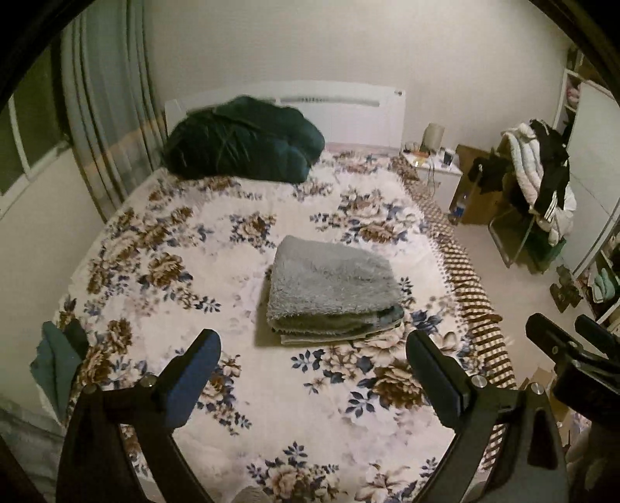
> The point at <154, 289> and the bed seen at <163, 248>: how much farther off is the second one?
That's about 126 millimetres.
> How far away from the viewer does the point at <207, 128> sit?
Roughly 1039 millimetres from the viewpoint.
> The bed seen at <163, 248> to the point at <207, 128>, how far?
That's roughly 707 millimetres.
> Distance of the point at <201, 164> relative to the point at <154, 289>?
Somewhere around 740 millimetres.
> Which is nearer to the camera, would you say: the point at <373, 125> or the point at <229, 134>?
It looks like the point at <229, 134> is nearer.
